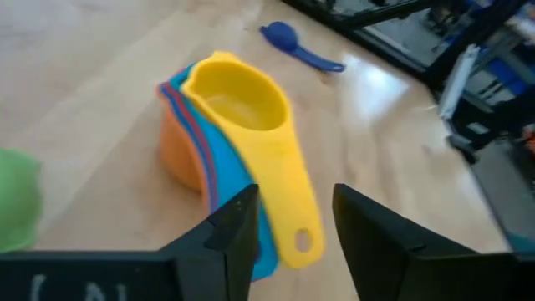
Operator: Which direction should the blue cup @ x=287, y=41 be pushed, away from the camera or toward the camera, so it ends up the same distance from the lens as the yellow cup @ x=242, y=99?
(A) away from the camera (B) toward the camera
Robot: (B) toward the camera
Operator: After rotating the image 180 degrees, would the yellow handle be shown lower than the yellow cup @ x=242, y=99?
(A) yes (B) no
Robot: (B) no
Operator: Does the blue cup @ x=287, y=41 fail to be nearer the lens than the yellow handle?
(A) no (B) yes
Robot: (B) yes
